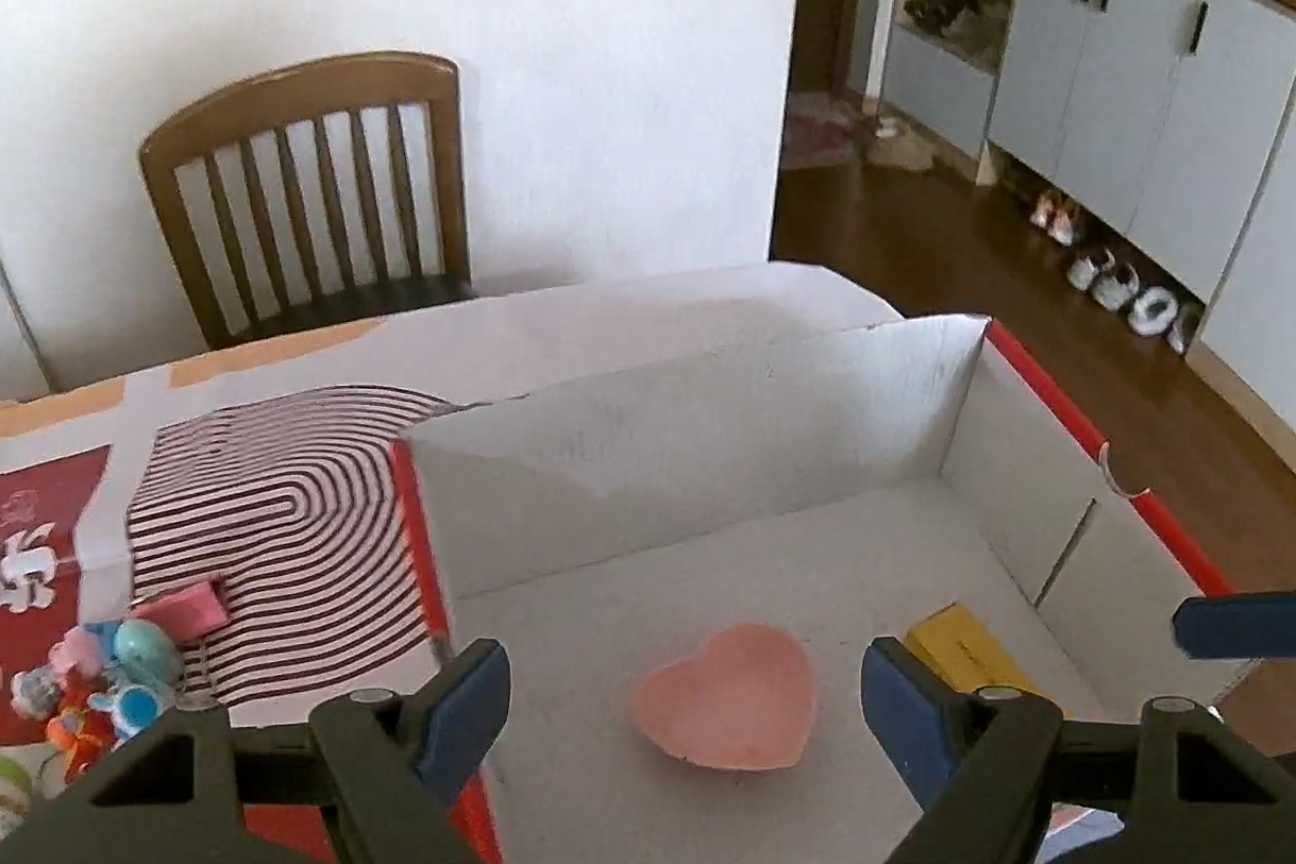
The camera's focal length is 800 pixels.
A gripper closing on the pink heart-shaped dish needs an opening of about 7.4 centimetres.
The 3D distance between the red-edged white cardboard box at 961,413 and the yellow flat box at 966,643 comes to 13.1 centimetres.
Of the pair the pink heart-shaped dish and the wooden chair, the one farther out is the wooden chair.
